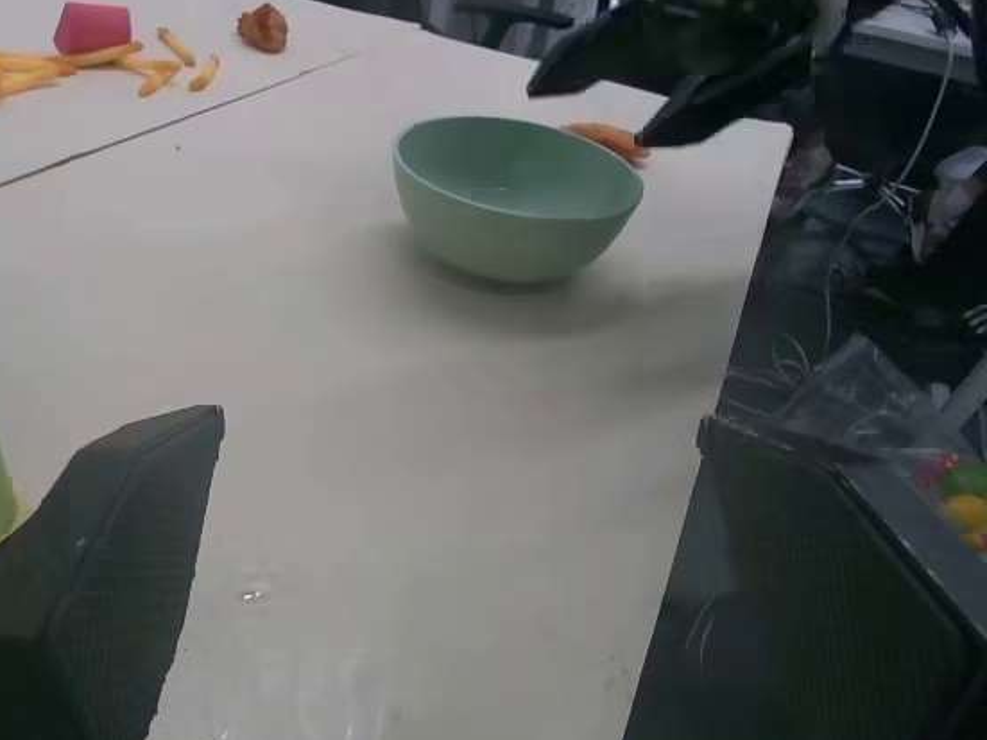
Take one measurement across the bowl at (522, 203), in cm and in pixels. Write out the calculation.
Real size ≈ 11.3 cm
Edge pixels: (394, 174), (622, 227)
Apparent size = √((622 − 394)² + (227 − 174)²) = 234 px
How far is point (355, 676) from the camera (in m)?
0.19
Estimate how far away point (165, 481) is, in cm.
7.9
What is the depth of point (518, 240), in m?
0.32
